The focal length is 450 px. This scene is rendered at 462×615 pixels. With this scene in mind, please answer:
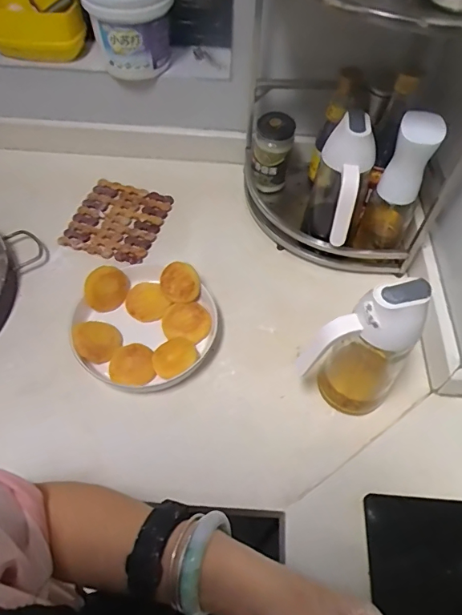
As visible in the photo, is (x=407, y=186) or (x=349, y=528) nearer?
(x=349, y=528)

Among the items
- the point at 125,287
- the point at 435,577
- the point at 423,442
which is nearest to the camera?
the point at 435,577

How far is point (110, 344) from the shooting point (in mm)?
578

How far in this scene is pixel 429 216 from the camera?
586 mm

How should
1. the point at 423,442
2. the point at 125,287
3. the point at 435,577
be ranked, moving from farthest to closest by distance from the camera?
the point at 125,287 > the point at 423,442 > the point at 435,577

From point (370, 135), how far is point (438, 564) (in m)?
0.48

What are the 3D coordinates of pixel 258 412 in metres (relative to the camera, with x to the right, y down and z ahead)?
(0.034, 0.131, 0.559)

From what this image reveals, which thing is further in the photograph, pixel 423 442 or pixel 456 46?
pixel 456 46

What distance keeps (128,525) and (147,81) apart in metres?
0.64

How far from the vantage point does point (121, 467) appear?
0.50 meters

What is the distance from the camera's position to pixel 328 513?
0.50 m

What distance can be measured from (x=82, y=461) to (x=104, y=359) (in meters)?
0.13

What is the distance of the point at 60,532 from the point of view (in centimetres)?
33.8

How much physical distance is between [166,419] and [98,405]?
8.2 centimetres

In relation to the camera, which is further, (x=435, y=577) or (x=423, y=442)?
(x=423, y=442)

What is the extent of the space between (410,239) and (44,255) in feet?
1.74

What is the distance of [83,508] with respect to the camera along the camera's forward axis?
0.35m

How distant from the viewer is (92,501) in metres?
0.35

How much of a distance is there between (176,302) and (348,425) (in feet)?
0.91

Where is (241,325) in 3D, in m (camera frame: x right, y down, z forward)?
(0.015, 0.025, 0.636)

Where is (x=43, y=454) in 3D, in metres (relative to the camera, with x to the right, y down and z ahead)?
(-0.209, 0.164, 0.504)

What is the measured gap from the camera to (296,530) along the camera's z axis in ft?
1.61

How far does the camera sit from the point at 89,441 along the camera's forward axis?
51.3 cm
